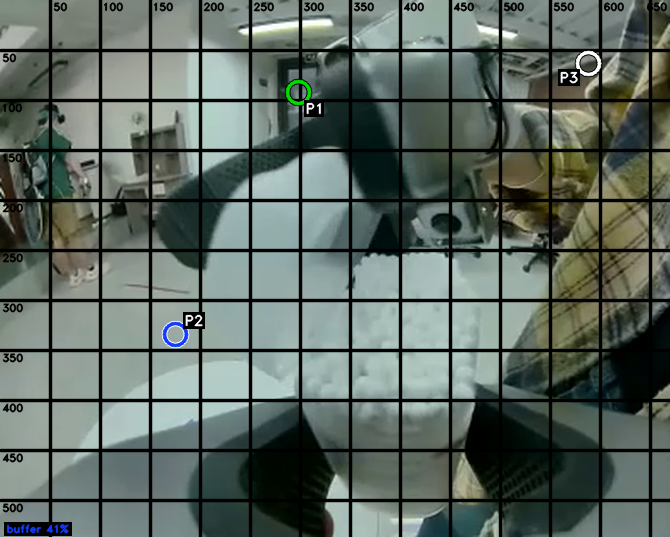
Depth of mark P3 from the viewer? around 1.86 meters
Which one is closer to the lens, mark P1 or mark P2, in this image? mark P2
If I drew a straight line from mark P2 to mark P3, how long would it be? around 5.53 meters
